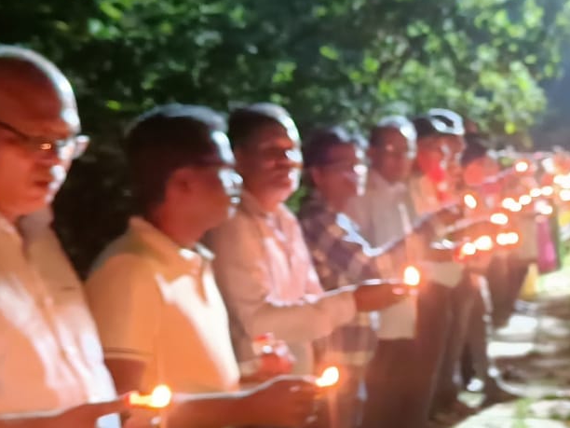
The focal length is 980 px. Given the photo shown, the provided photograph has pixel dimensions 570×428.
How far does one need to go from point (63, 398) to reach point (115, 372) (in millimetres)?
424

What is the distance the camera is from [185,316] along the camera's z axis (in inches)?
108

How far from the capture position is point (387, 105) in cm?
658

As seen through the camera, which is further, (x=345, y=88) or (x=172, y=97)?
(x=345, y=88)

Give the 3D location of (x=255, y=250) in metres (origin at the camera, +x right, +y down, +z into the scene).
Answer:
(-0.10, 0.13, 3.49)

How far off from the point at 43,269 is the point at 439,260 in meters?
3.07

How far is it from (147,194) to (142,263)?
287mm

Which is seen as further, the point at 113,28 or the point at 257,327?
the point at 113,28

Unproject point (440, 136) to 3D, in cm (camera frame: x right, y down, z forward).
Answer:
(102, -51, 636)

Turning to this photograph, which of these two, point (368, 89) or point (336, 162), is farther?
point (368, 89)

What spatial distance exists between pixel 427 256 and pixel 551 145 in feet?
69.6

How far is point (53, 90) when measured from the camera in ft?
7.59

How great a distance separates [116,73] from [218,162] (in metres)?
1.50

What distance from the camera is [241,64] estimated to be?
4768 millimetres

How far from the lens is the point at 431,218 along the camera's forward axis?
17.1 ft

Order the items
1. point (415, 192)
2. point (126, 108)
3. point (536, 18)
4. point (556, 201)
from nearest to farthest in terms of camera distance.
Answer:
point (126, 108)
point (415, 192)
point (536, 18)
point (556, 201)

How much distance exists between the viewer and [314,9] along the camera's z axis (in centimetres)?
685

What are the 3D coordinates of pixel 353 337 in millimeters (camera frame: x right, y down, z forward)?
(313, 558, 4425)

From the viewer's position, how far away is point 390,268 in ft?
15.6

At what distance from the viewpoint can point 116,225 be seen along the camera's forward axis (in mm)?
4302

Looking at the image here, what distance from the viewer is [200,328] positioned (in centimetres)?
279

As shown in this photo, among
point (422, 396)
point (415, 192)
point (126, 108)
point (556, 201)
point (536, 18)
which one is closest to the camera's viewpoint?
point (126, 108)

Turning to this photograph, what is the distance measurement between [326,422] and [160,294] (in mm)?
1631
